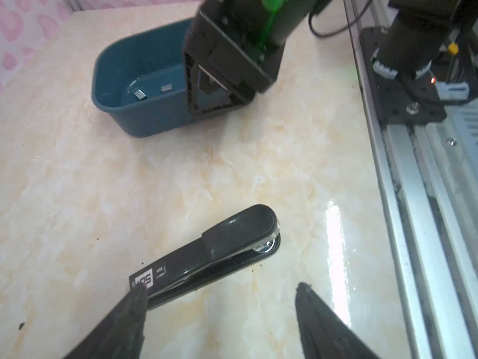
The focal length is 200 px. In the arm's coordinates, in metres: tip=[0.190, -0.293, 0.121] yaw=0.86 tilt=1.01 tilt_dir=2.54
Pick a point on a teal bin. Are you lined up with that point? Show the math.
Teal bin: at (140, 62)
Where the gripper would land if lowered vertically: (236, 300)
Offset right in the picture: about -0.151 m
Offset up in the picture: about 0.344 m
Picture right, in the arm's axes = (cos(yaw), sin(yaw)) = (cos(0.86), sin(0.86)) = (0.652, 0.758)
Picture up, in the arm's axes = (-sin(yaw), cos(yaw)) = (-0.758, 0.652)
Move = offset right * picture right + offset up * picture up = -0.151 * (0.652, 0.758) + 0.344 * (-0.758, 0.652) = (-0.359, 0.110) m
Goal = tip + move = (0.190, -0.293) + (-0.359, 0.110) = (-0.169, -0.183) m
Length of the move = sqrt((-0.359)^2 + 0.110^2) = 0.375 m
Lined up (within 0.02 m)? 0.375 >= 0.02, so no
